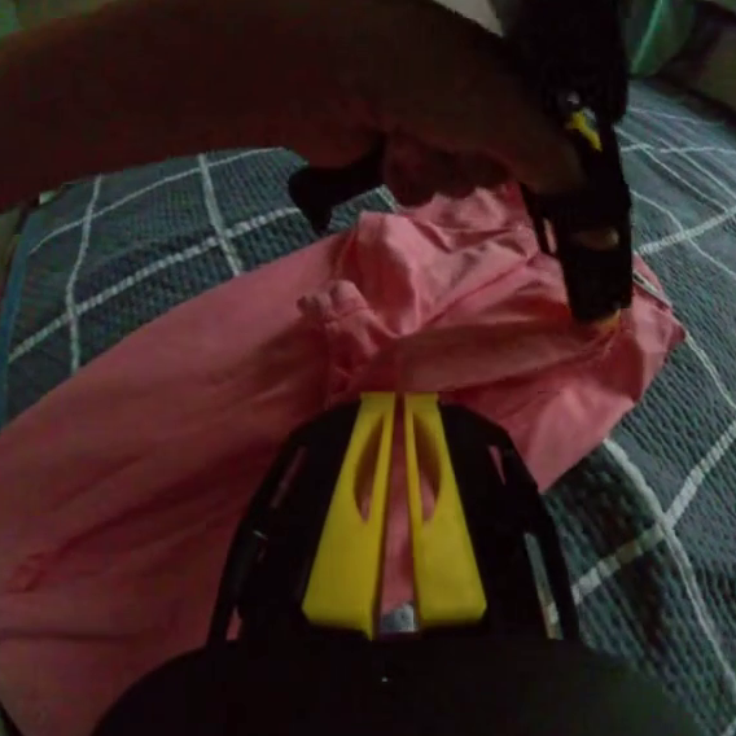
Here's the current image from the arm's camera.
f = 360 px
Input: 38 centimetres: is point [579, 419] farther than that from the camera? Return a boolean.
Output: false
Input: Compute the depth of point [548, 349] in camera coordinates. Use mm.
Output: around 217 millimetres
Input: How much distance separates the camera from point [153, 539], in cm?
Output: around 19.0 centimetres
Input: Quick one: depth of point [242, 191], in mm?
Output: around 377 millimetres
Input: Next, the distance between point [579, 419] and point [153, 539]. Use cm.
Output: around 28.0 centimetres
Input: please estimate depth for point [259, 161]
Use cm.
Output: around 41.7 centimetres
